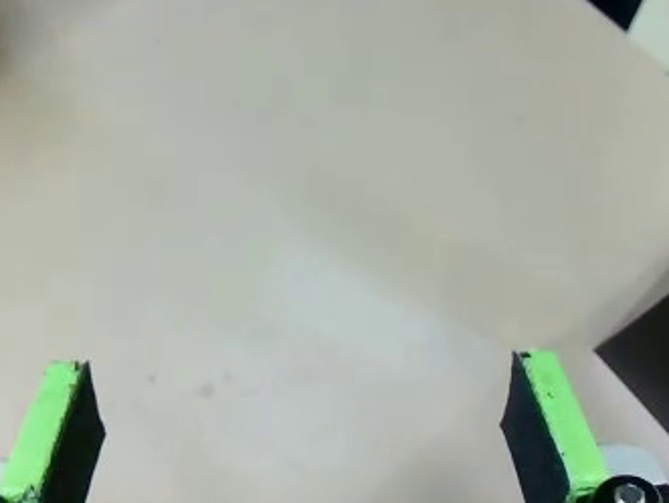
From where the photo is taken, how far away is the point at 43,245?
0.347 meters

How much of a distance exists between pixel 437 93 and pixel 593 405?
177 mm

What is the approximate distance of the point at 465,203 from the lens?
359 millimetres

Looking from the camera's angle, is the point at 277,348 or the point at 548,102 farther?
the point at 548,102

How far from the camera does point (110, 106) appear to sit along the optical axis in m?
0.376

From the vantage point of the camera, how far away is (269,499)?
30.8cm

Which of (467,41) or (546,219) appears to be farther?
(467,41)

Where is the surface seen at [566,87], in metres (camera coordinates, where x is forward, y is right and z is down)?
(0.385, 0.129, -0.088)

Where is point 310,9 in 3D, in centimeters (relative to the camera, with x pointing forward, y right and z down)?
(40.1, -1.3, -13.7)

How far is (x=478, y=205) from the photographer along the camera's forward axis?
1.177 feet

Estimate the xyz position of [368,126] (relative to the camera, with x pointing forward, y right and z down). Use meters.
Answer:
(0.374, 0.018, -0.064)

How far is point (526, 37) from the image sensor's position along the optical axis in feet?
1.301

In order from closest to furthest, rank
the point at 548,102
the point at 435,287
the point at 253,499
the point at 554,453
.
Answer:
the point at 554,453 → the point at 253,499 → the point at 435,287 → the point at 548,102

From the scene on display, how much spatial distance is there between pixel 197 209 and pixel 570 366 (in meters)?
0.195

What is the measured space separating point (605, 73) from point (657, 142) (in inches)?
1.94

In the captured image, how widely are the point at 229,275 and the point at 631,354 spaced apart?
0.187 m

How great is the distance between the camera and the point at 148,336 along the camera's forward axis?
0.332 m

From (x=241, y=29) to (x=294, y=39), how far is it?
3.0 cm

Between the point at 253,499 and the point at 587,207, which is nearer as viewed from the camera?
the point at 253,499

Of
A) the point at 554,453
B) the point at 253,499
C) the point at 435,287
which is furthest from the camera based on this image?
the point at 435,287

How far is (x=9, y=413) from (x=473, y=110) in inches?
10.93

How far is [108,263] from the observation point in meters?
0.345

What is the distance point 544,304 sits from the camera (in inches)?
13.45
